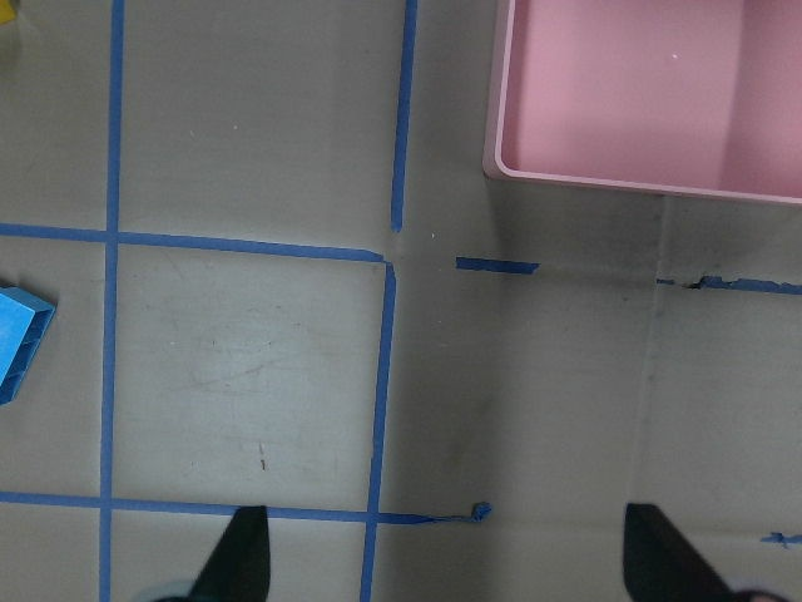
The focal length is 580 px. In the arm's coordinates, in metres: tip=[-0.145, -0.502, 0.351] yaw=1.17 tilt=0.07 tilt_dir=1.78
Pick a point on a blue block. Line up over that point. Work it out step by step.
Blue block: at (26, 316)
Where the gripper would land: (399, 338)
Gap right in the picture ≈ -0.302 m
Gap up in the picture ≈ 0.032 m
Picture right, in the arm's axes = (cos(yaw), sin(yaw)) = (cos(1.17), sin(1.17)) = (0.390, 0.921)
Picture up, in the arm's axes = (-sin(yaw), cos(yaw)) = (-0.921, 0.390)
Move = gap right × picture right + gap up × picture up = -0.302 × (0.390, 0.921) + 0.032 × (-0.921, 0.390) = (-0.147, -0.266) m
Goal = tip + move = (-0.145, -0.502) + (-0.147, -0.266) = (-0.292, -0.768) m
Length of the move = √((-0.147)² + (-0.266)²) = 0.304 m
Lined up to begin with (within 0.02 m)? 0.304 ≥ 0.02, so no
